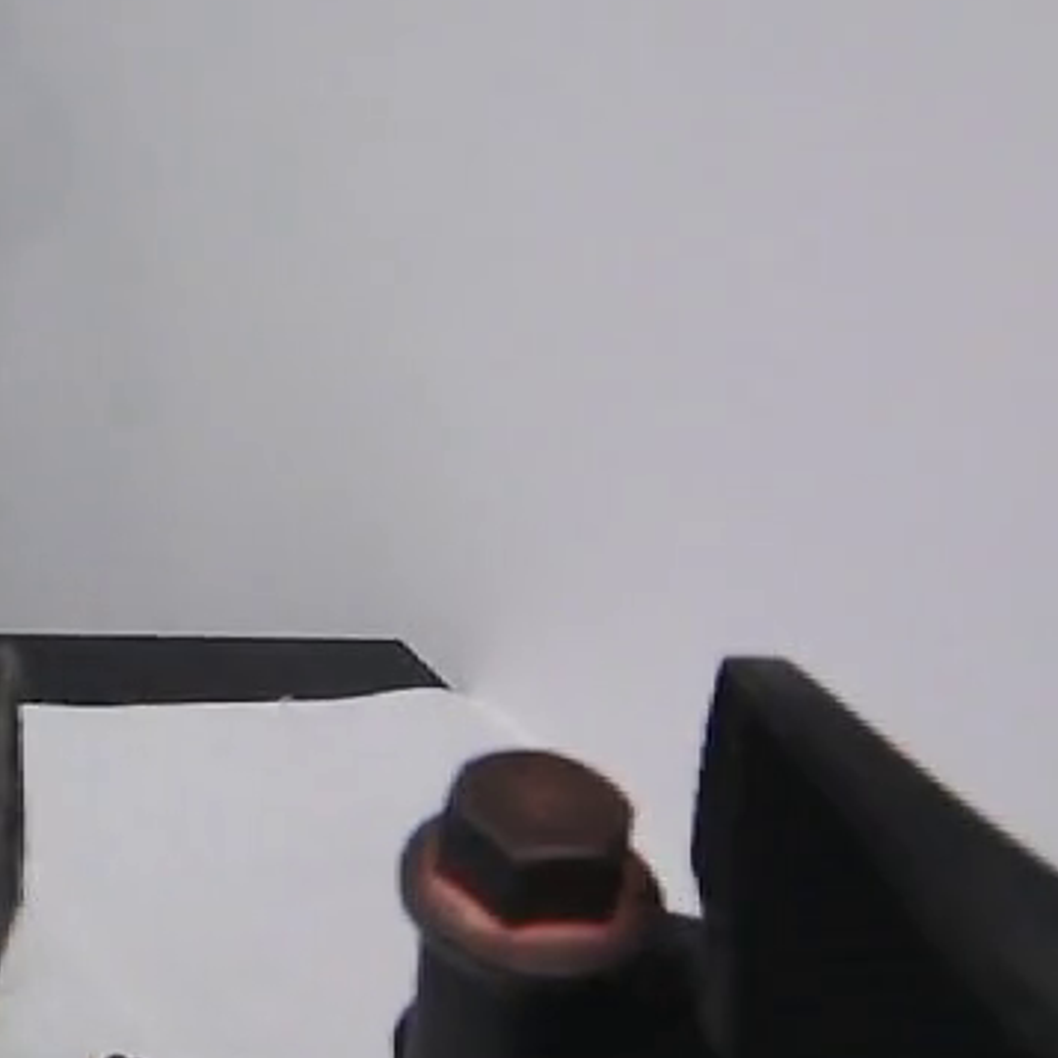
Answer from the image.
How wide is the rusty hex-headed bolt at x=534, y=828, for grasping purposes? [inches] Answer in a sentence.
The physical width of the rusty hex-headed bolt at x=534, y=828 comes out to 0.6 in.
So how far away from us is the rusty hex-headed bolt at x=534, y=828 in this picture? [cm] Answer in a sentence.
The camera sees the rusty hex-headed bolt at x=534, y=828 at a depth of 11.2 cm.
